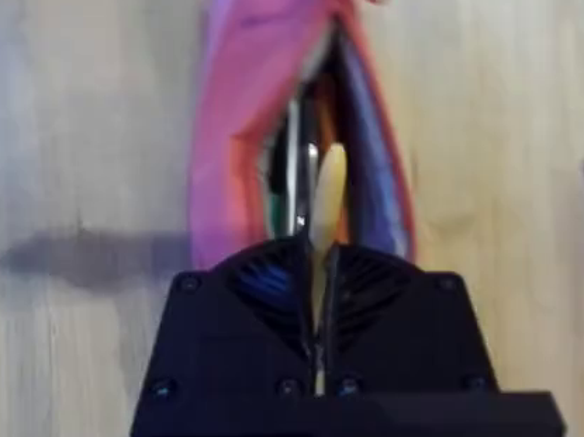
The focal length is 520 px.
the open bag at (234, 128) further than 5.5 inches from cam Yes.
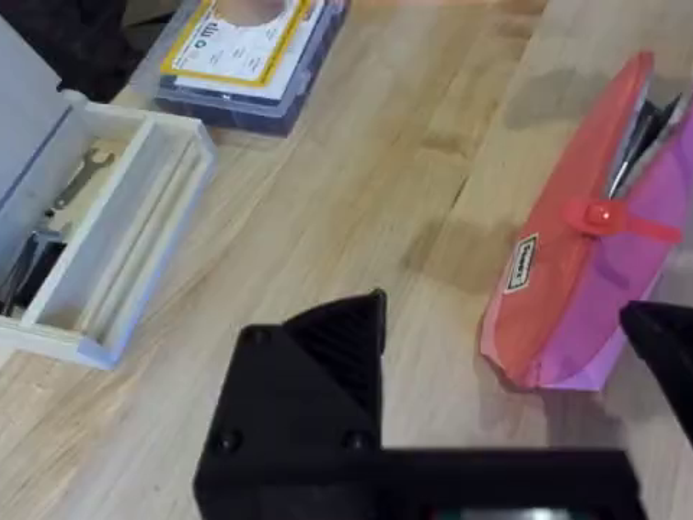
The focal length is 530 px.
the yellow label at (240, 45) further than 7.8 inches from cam Yes.
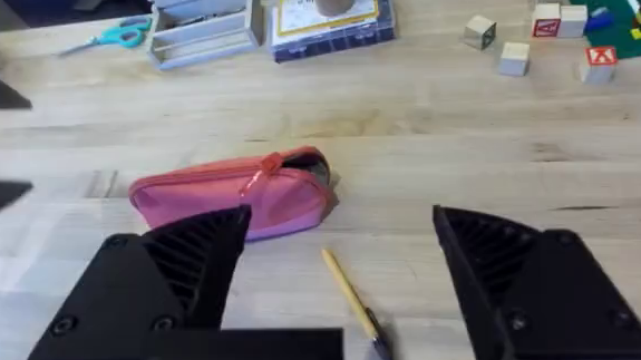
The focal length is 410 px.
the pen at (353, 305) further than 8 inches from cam Yes.
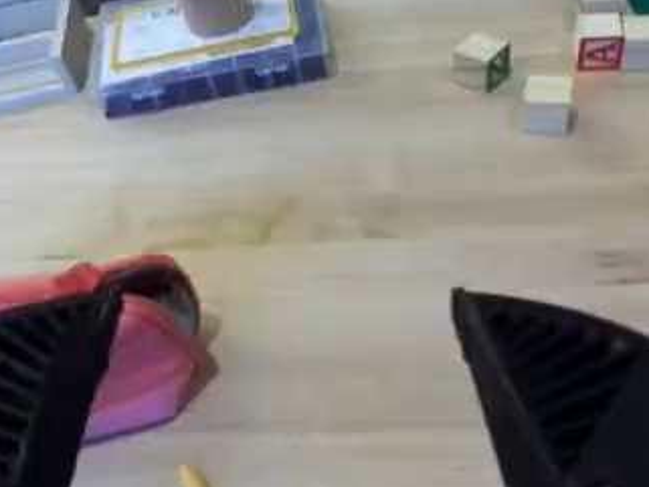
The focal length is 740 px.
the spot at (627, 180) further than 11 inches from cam Yes.
